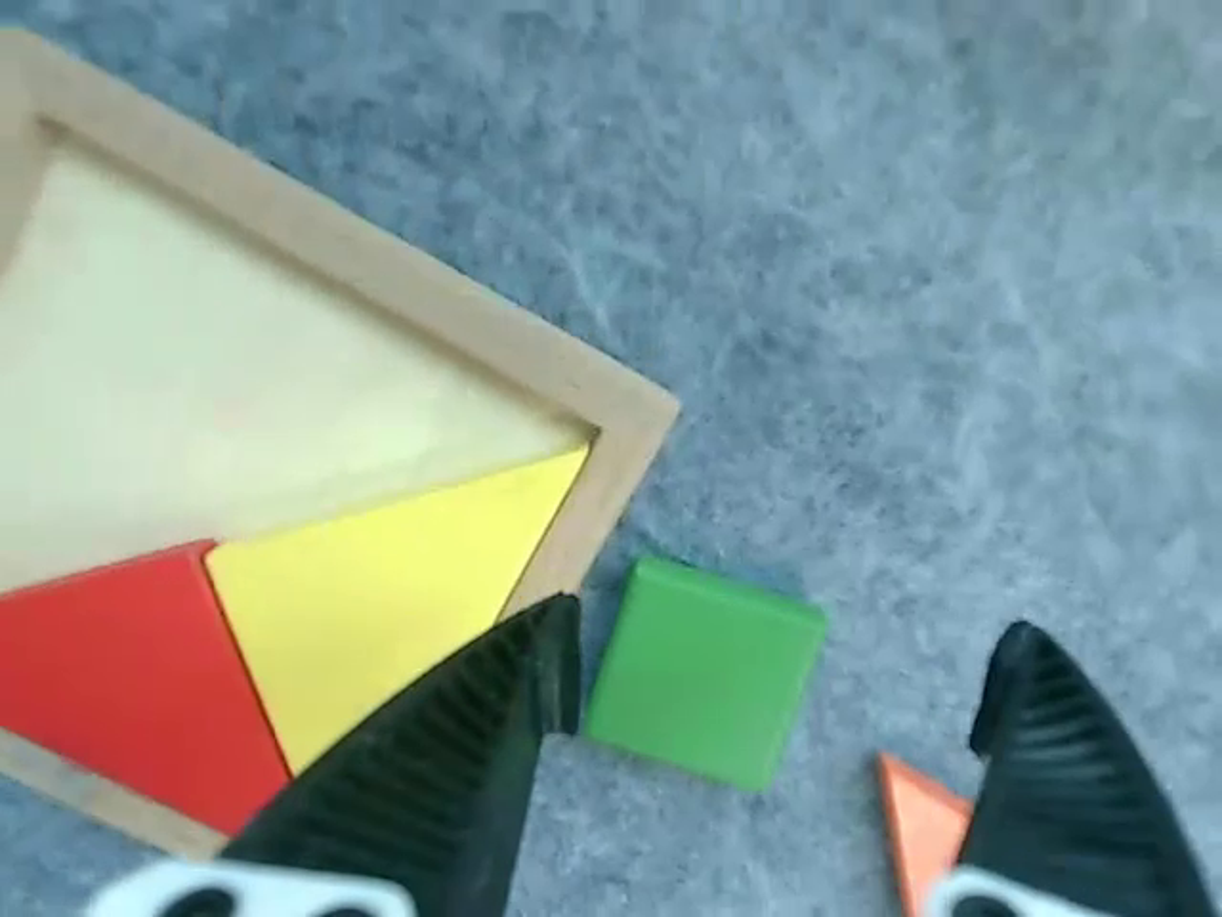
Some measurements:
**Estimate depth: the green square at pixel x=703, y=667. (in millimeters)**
The camera is 152 millimeters from the green square at pixel x=703, y=667.

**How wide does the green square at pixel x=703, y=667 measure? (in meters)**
roughly 0.04 meters

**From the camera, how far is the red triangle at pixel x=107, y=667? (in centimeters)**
Looks like 15 centimeters.

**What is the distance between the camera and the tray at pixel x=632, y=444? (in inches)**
Roughly 6 inches.

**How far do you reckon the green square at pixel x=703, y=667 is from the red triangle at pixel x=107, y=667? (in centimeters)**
The distance is about 10 centimeters.

